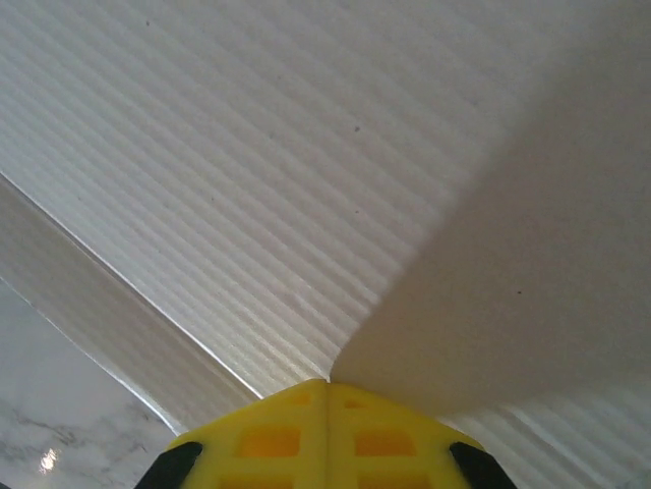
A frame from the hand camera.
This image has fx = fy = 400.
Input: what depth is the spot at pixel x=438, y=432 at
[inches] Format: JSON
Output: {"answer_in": 2.6}
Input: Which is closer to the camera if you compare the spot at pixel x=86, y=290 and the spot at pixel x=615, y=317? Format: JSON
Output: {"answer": "spot at pixel x=615, y=317"}
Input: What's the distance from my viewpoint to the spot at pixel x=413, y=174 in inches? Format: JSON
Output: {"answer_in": 2.9}
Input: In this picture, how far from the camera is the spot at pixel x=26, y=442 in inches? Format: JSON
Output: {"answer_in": 6.0}
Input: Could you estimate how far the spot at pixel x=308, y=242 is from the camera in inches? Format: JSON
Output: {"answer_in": 3.4}
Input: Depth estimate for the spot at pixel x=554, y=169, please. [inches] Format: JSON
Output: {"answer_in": 2.6}
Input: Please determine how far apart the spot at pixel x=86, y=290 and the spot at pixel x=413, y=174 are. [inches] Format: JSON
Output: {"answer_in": 3.9}
